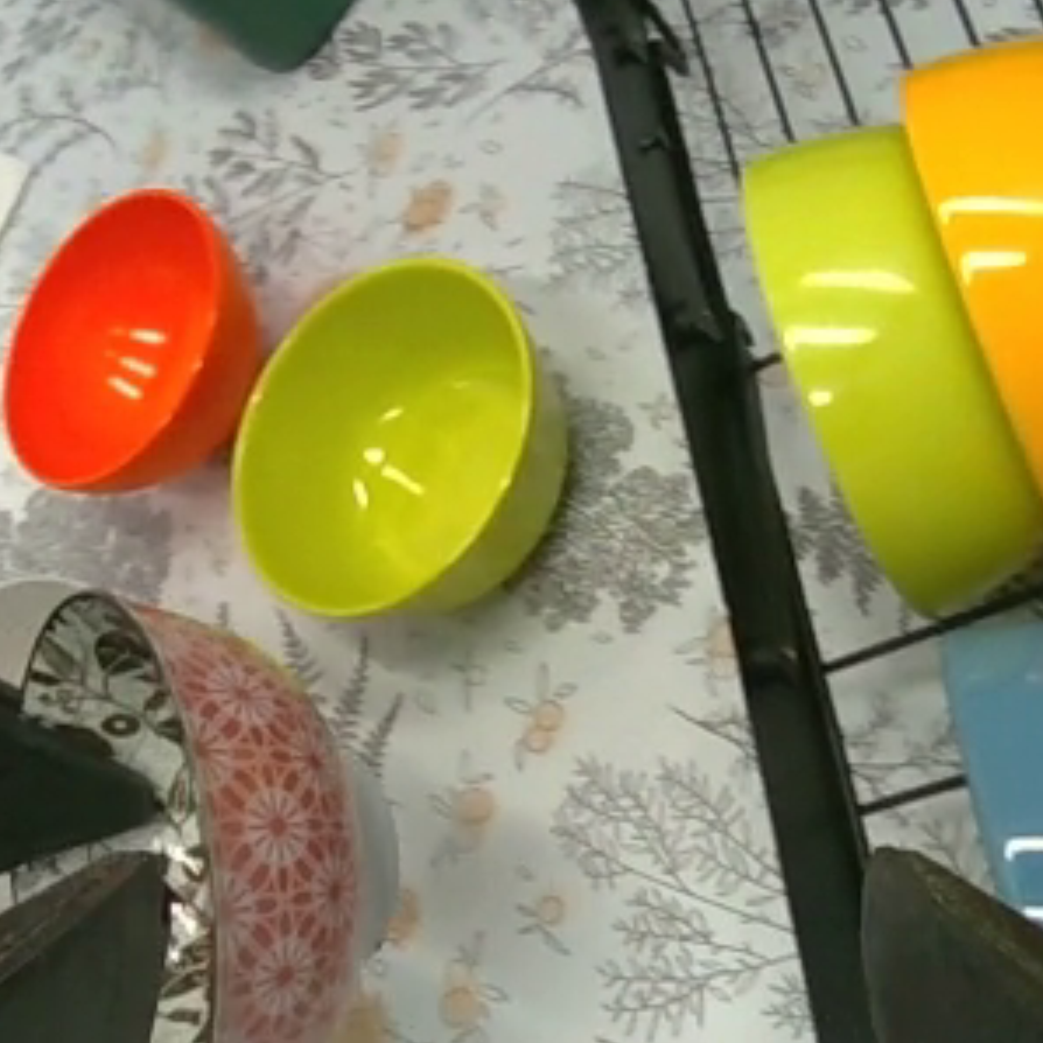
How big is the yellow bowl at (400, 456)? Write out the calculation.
Physical size ≈ 10.6 cm
Opposite edges: (400, 264), (400, 607)
Size in the image = 607 - 264 = 343 px
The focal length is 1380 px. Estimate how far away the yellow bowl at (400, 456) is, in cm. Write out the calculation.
Distance = focal length × physical size / size in the image = 1380 × 10.6 / 343 = 42.6 cm
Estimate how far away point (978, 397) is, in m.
0.26
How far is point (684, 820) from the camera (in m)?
0.38
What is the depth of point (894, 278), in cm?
25.7
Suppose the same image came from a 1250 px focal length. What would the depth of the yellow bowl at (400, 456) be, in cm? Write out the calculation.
Distance = focal length × physical size / size in the image = 1250 × 10.6 / 343 = 38.6 cm
